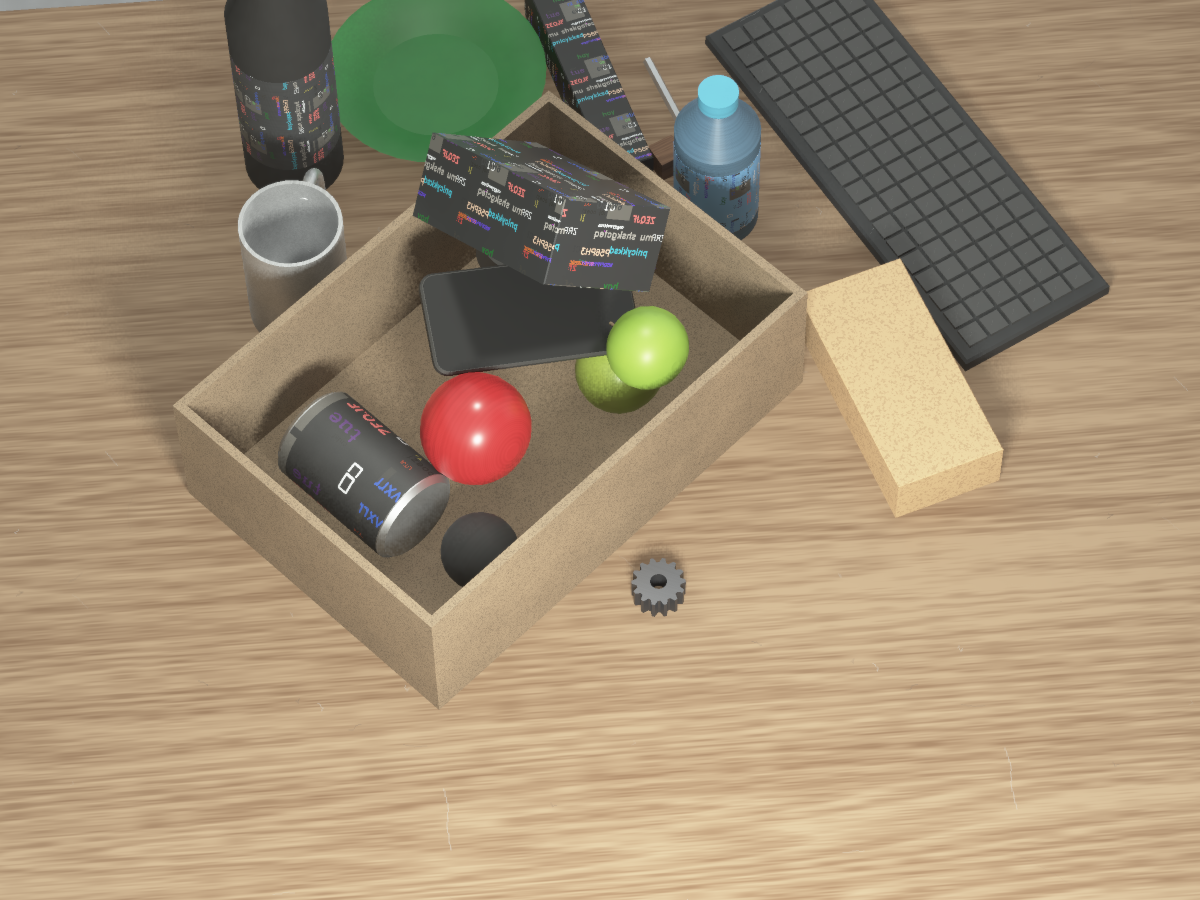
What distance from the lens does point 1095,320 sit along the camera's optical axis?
317.7cm

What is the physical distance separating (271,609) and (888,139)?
1.994ft

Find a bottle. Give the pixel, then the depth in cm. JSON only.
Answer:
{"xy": [719, 155], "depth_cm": 312.1}

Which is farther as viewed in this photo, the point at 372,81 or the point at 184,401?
the point at 372,81

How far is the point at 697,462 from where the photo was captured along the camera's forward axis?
121.73 inches

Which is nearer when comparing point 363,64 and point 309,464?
point 309,464

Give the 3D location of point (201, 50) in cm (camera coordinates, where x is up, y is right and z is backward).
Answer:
(31.2, -31.1, -331.8)

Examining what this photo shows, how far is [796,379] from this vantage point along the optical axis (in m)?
3.14

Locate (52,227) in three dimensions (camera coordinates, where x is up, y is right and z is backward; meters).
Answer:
(0.169, -0.416, -3.232)

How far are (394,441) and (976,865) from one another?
514 mm

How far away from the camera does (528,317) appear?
306.1 cm

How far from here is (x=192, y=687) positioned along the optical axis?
119.04 inches

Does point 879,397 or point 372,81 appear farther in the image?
point 372,81

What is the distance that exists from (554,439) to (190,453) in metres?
0.27

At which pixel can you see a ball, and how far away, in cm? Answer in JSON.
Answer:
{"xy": [474, 545], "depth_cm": 301.5}

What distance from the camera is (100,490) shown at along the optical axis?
3110 mm

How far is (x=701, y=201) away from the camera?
10.393ft

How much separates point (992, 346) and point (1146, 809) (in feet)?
1.27

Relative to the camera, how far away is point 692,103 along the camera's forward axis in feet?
10.28
